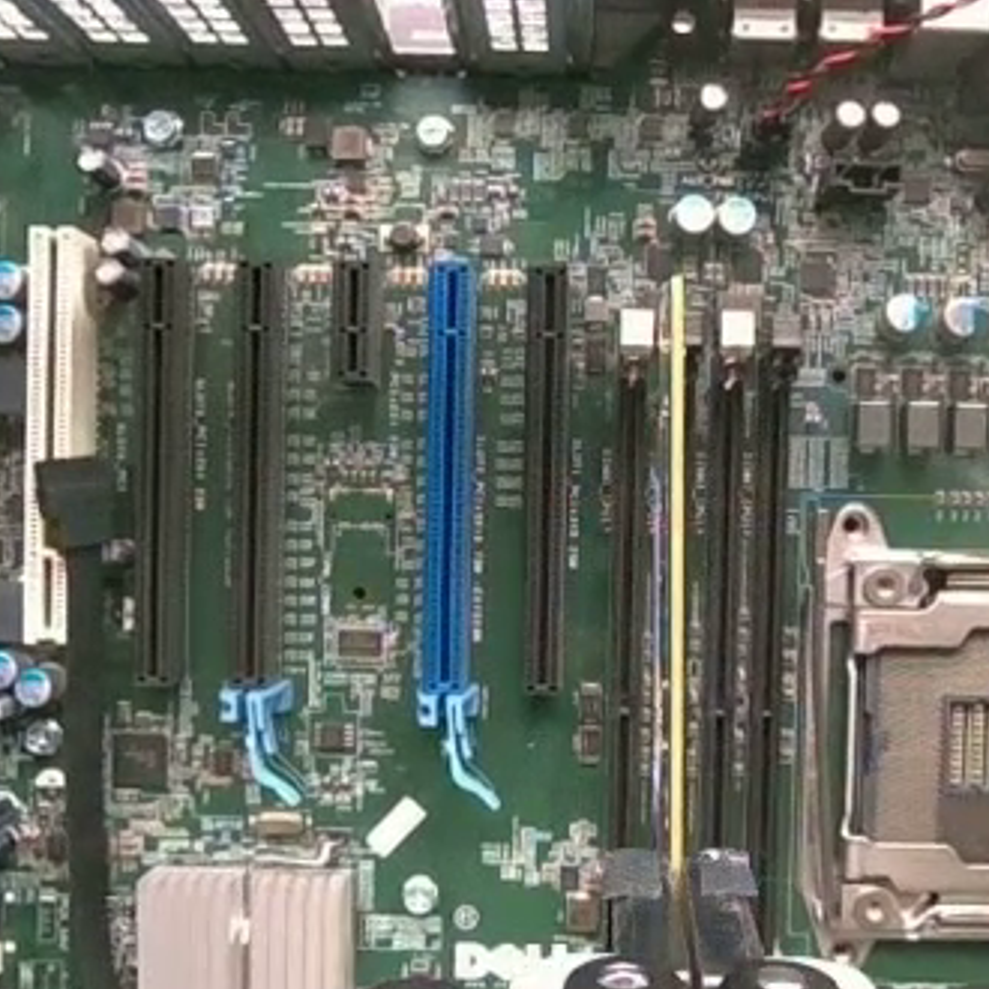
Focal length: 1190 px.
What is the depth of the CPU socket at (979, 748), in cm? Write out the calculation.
True span ≈ 8.5 cm
Endpoints: (973, 938), (986, 555)
Span in the image = sqrt((986 - 973)^2 + (938 - 555)^2) = 383 px
Distance = focal length * true span / span in the image = 1190 * 8.5 / 383 = 26.4 cm
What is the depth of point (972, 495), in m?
0.26
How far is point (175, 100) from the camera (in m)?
0.26
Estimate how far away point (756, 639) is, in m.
0.26
